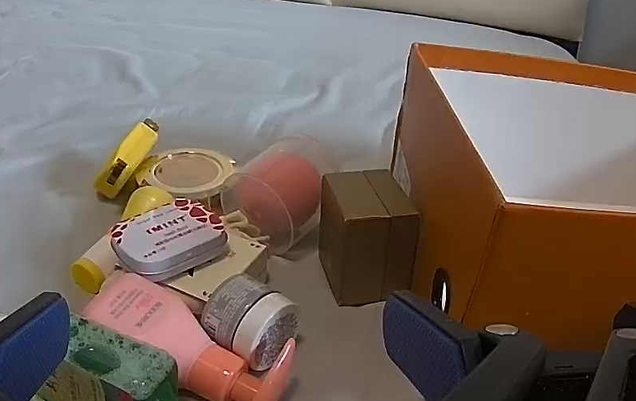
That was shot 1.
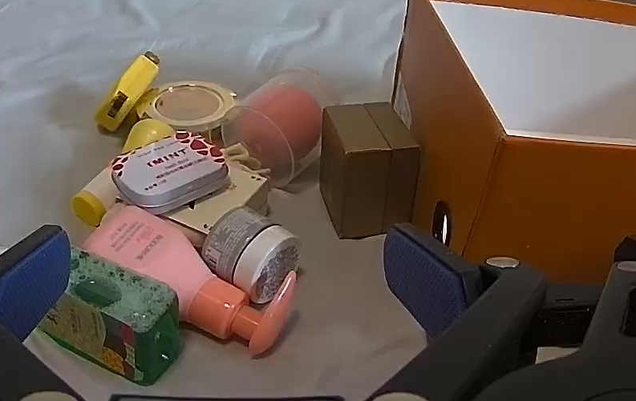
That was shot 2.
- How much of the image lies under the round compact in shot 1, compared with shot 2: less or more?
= less
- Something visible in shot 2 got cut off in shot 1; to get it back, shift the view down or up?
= down
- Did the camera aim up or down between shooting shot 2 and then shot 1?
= up
